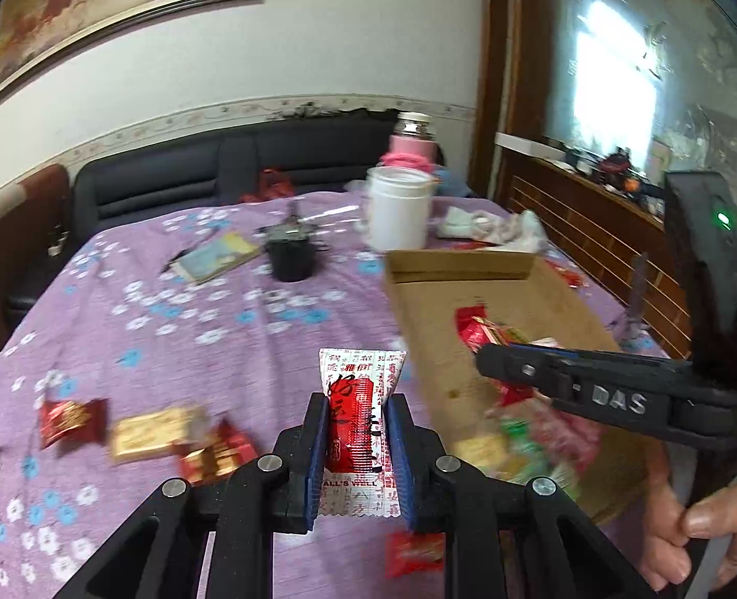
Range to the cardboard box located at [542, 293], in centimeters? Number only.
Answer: 35.6
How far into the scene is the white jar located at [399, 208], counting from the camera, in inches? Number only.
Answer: 15.3
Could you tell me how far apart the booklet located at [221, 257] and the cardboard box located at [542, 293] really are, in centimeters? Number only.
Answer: 41.9
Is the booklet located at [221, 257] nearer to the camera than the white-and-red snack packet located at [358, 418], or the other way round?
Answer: white-and-red snack packet
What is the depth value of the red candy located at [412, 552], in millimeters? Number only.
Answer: 134
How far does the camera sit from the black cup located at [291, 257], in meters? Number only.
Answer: 0.350
